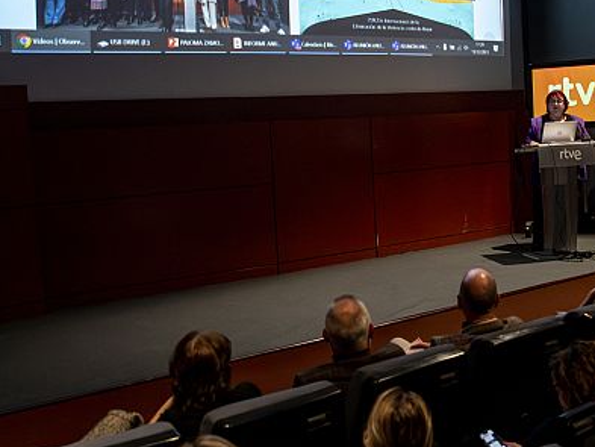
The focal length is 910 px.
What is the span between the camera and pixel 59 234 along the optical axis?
5445mm

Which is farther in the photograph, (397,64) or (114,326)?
(397,64)

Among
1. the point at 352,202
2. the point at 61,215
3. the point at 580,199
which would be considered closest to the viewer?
the point at 61,215

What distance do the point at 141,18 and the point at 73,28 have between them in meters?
0.42

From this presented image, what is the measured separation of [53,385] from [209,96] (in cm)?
265

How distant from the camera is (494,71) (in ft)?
25.1

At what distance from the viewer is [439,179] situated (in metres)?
7.05

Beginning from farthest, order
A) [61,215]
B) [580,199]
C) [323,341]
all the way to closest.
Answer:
[580,199], [61,215], [323,341]

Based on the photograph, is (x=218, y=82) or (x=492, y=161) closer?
(x=218, y=82)

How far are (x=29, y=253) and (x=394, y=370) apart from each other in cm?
340

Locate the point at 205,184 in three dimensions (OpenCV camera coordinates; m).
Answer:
(-0.59, -0.26, 5.94)

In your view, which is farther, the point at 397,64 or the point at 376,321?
the point at 397,64

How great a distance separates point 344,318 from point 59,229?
10.0ft

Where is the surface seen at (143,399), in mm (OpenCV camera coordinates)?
(-660, 755, 4036)

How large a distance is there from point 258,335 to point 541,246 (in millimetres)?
2869

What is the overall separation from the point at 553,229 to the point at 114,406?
3635 mm

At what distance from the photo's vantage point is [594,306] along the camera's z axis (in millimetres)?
2942

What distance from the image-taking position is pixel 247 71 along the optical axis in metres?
6.24

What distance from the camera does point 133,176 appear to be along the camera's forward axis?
5.68 m

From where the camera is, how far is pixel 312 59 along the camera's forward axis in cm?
654

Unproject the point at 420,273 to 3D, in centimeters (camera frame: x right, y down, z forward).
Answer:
(82, 33, 601)

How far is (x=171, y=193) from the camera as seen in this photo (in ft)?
19.1

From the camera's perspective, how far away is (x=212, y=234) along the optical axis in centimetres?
600
